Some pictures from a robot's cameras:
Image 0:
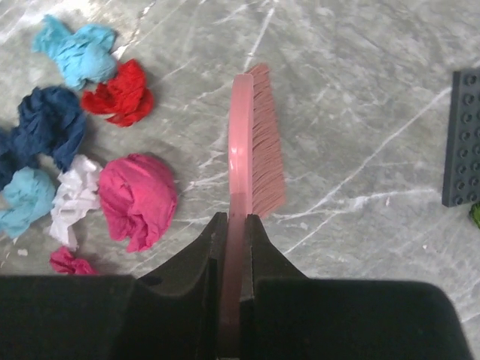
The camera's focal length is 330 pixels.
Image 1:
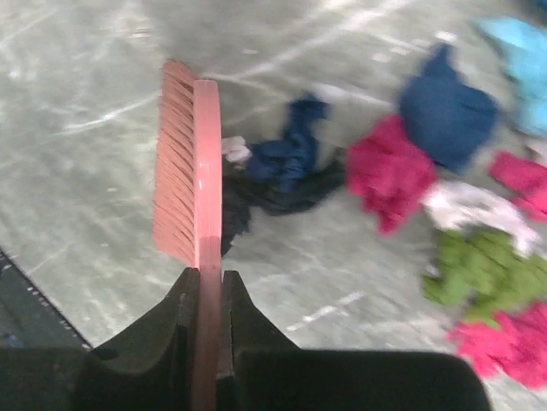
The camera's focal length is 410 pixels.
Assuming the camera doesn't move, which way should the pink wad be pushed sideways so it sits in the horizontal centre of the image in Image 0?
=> right
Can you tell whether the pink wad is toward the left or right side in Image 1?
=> right
